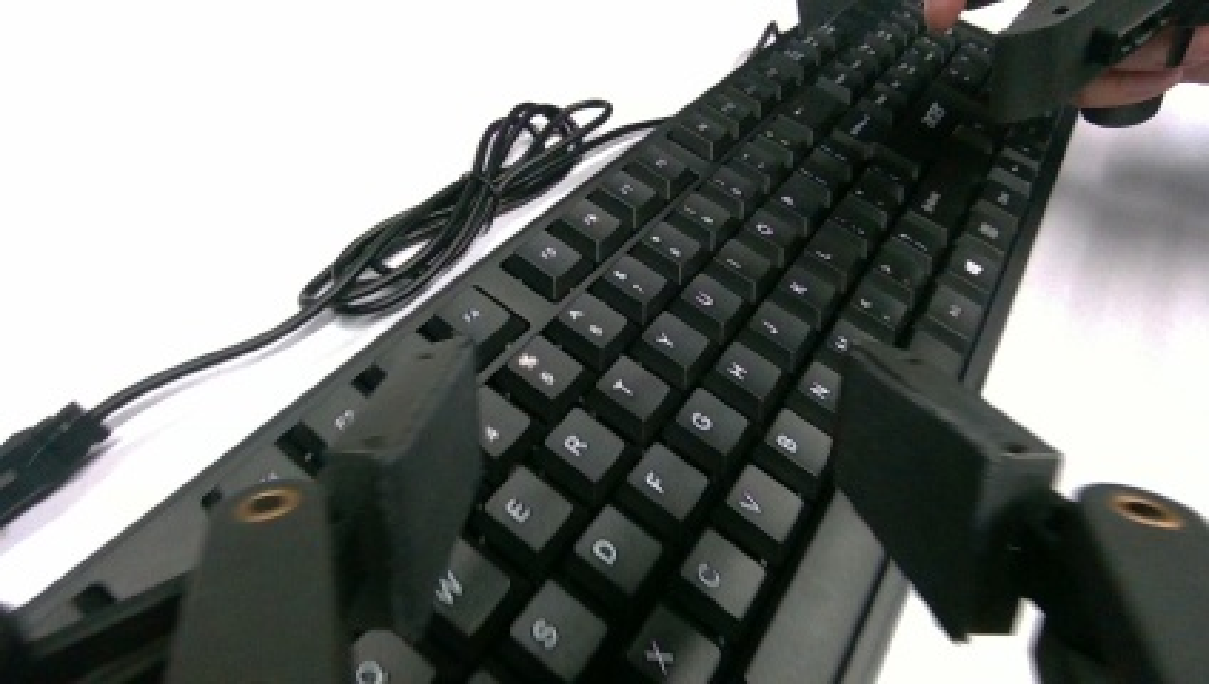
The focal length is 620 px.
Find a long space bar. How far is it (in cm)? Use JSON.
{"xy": [828, 594], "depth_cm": 12.6}
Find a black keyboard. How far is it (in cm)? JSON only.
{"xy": [808, 226], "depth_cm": 19.6}
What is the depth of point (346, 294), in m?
0.16
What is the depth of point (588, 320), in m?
0.15
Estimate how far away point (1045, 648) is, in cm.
6.2
